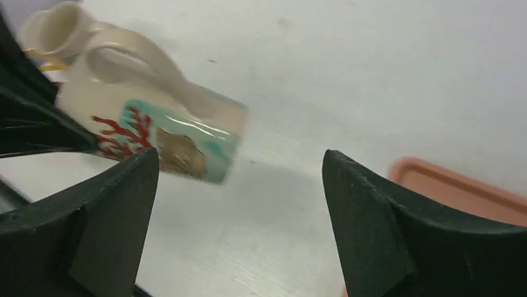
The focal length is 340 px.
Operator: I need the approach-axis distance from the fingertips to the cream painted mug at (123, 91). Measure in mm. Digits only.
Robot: 94
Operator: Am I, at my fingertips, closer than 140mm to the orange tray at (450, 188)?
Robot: no
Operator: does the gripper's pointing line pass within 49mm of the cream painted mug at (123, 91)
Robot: no
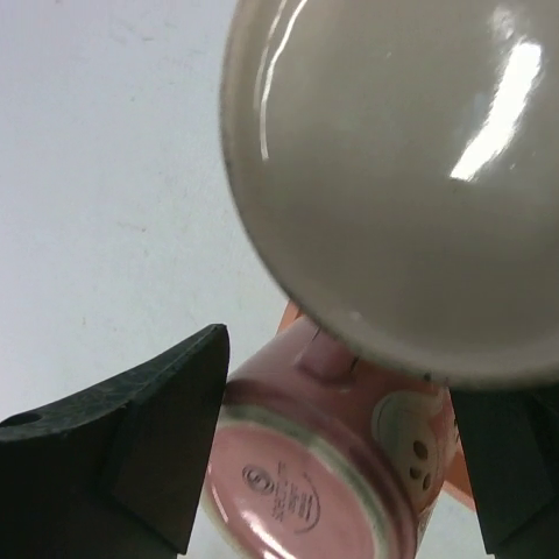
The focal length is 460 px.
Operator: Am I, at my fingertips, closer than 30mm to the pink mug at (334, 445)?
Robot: no
